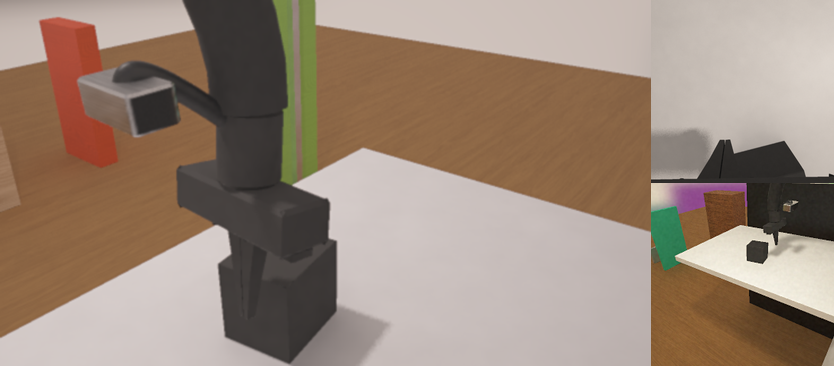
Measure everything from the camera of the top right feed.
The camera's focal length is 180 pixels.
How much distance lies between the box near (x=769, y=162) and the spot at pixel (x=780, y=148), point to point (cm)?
I'd say 3.3 centimeters.
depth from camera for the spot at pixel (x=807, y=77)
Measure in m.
Roughly 0.232 meters from the viewpoint.
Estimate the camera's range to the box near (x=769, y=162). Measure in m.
I'd estimate 0.190 meters.
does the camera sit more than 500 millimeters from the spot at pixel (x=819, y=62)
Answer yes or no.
No
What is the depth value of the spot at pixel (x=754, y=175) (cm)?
The depth is 17.2 centimeters.
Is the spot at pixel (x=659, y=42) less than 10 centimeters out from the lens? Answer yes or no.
No
